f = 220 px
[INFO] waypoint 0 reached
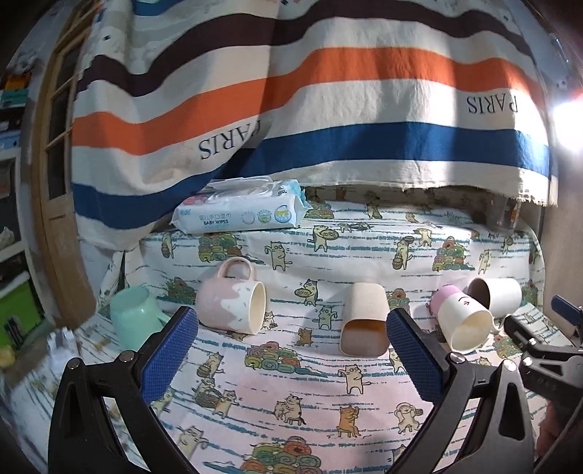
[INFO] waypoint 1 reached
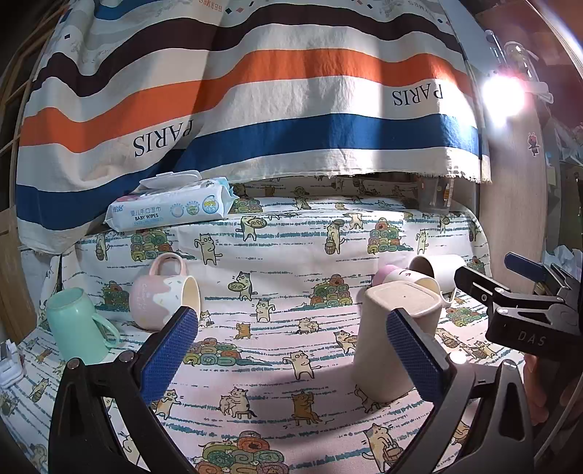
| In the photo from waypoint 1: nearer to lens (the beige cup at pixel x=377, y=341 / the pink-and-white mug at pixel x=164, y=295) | the beige cup |
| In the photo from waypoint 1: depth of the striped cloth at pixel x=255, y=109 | 32.7 cm |
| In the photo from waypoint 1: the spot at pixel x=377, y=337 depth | 16.5 cm |
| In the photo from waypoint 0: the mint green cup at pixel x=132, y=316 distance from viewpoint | 23.5 cm |
